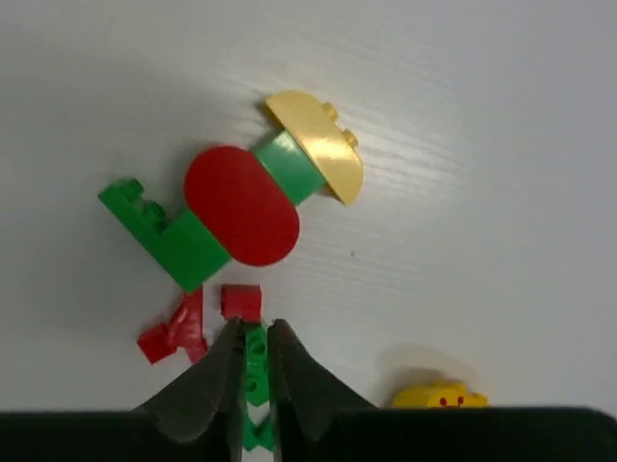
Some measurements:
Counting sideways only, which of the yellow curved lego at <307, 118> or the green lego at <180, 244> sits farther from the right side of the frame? The green lego
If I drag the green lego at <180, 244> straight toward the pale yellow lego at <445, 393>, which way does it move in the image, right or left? Right
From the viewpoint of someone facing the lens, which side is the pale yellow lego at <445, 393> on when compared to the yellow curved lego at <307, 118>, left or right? Left
